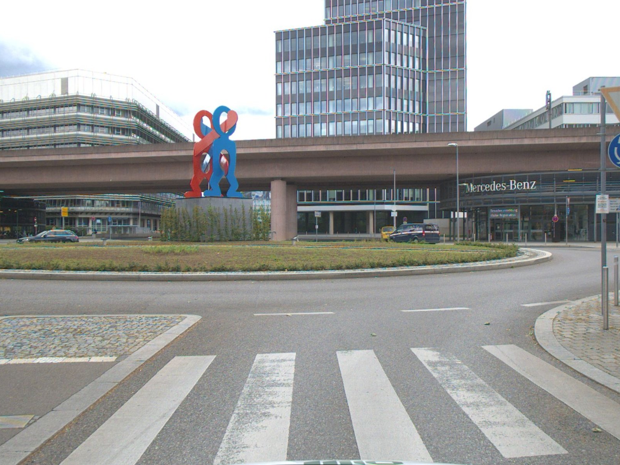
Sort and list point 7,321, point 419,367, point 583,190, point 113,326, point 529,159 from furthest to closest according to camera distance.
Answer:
point 529,159, point 583,190, point 7,321, point 113,326, point 419,367

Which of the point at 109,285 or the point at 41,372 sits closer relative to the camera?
the point at 41,372

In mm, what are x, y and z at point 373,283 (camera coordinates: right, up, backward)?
(1802, -1371, -17805)

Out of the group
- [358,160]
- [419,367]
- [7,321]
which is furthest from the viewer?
[358,160]

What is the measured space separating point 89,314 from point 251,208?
23.8 metres

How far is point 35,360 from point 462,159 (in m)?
70.6

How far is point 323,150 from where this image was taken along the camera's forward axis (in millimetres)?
73991

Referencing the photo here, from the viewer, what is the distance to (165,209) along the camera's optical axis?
3618 cm

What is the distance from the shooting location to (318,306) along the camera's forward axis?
13002 mm

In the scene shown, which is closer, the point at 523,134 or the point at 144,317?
the point at 144,317

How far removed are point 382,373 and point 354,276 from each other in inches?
503

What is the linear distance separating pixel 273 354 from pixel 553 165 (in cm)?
6986

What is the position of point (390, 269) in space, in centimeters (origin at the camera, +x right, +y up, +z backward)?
(271, -118, -2114)

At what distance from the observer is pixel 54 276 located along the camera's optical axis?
59.3ft

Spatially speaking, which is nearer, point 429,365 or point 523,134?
point 429,365

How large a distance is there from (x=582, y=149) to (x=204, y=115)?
50.0 m

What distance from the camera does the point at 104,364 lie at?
691cm

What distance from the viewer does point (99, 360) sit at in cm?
723

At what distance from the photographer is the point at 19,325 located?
33.4 feet

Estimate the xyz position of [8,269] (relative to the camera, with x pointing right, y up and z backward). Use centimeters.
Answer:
(-955, -112, -2002)

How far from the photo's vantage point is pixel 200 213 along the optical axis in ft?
111

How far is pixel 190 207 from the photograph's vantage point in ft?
117

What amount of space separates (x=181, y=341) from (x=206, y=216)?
2510 centimetres
